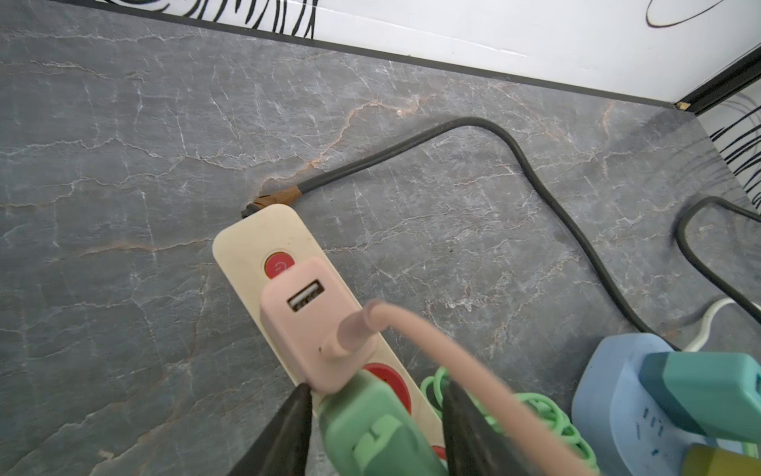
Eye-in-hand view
### is the claw on the right of the cream plastic power strip at (273, 232)? Reply YES or NO.
YES.

### If the gripper picked up the cream plastic power strip at (273, 232), would it bring it closer to the camera or farther from the camera to place it at the mint-green plastic adapter at (373, 440)?
Closer.

### Vertical direction only, in the image: which way is the mint-green plastic adapter at (373, 440) from the cream plastic power strip at (273, 232), up or down?
Down.

